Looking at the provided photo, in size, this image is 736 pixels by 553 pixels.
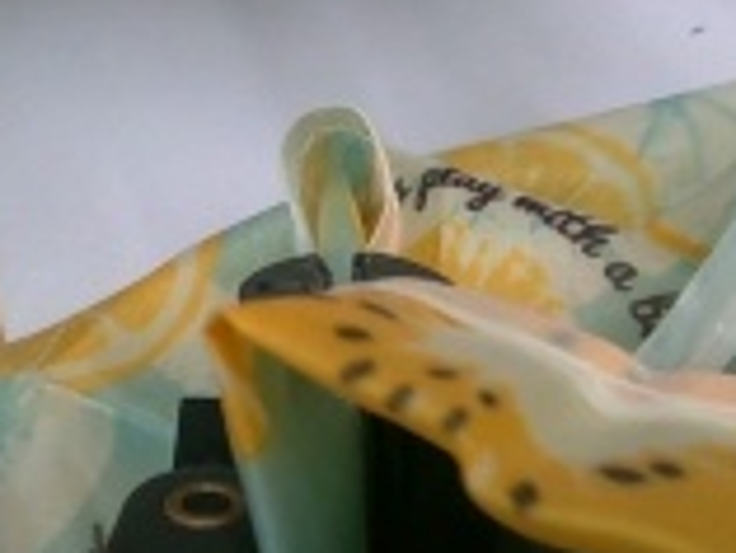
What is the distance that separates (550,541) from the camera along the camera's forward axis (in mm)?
70

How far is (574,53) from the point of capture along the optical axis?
0.202m

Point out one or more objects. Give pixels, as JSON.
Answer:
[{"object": "bag", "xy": [691, 456]}]

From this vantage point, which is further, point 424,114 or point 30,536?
point 424,114

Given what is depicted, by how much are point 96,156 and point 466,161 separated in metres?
0.076

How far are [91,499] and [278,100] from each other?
0.332ft

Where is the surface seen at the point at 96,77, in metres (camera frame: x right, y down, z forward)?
(-0.058, -0.042, 0.214)

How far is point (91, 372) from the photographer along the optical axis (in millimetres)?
147

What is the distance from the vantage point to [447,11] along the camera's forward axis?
0.211 metres

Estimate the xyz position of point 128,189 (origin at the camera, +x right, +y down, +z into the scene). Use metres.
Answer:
(-0.048, -0.017, 0.199)

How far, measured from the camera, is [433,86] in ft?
0.664

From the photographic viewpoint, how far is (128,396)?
0.141 meters

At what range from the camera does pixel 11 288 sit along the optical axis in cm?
19.3

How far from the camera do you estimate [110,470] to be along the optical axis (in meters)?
0.131

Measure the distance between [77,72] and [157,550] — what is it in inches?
6.58

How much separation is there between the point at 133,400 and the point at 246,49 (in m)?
0.097
